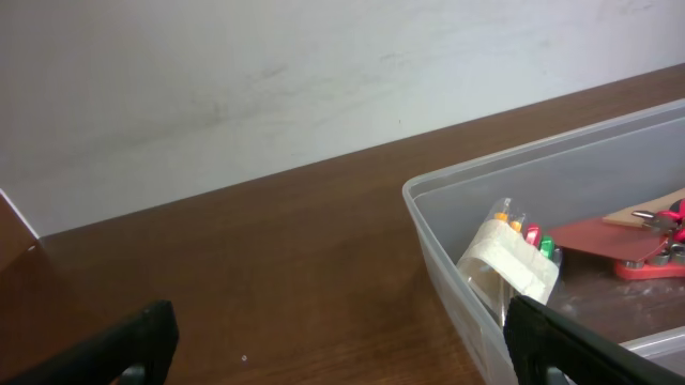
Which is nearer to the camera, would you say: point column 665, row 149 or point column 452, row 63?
Point column 665, row 149.
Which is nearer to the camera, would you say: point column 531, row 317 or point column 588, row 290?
Point column 531, row 317.
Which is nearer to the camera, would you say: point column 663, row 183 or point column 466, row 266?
Point column 466, row 266.
